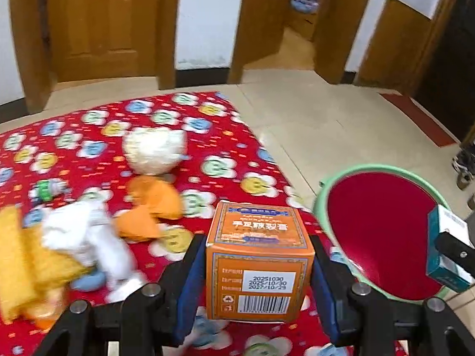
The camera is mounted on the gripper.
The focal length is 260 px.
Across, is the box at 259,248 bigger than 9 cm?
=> no
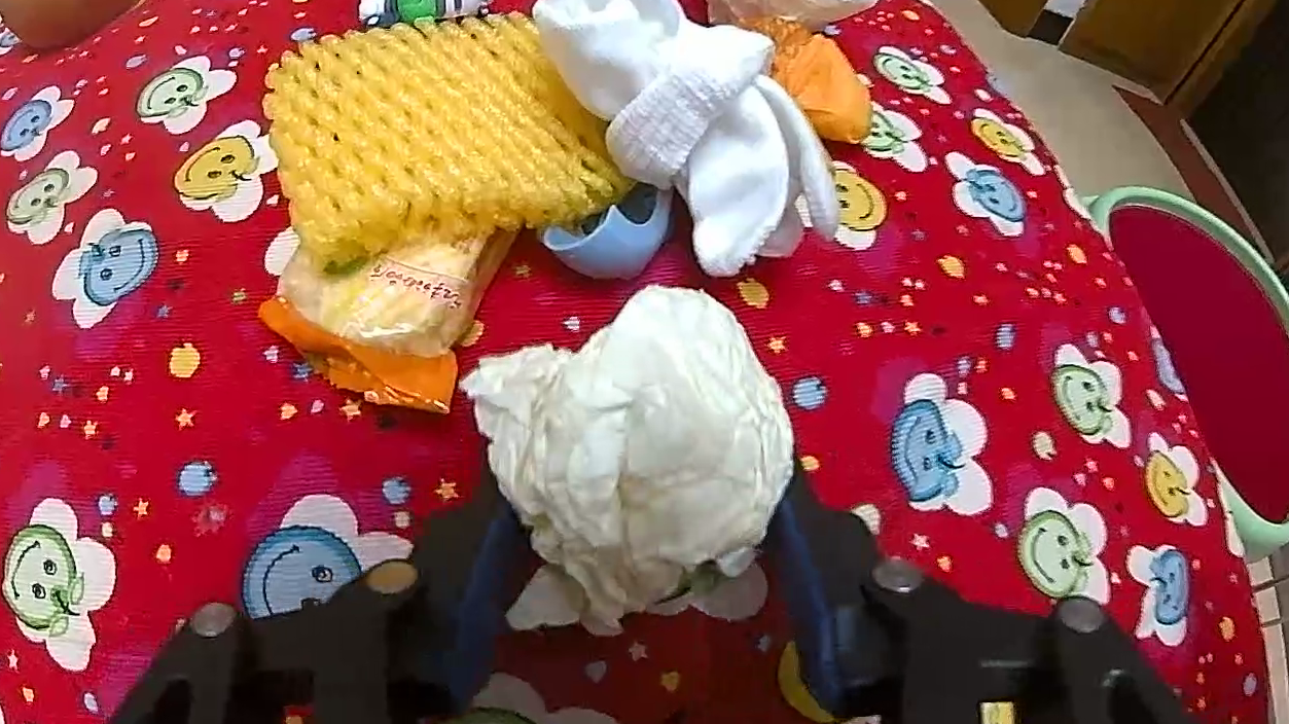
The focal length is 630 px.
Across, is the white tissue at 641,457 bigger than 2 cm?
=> yes
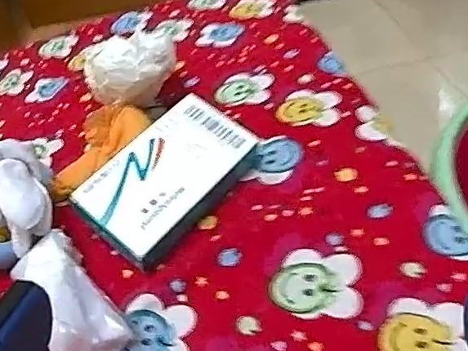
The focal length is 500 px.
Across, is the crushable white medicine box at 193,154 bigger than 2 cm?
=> yes
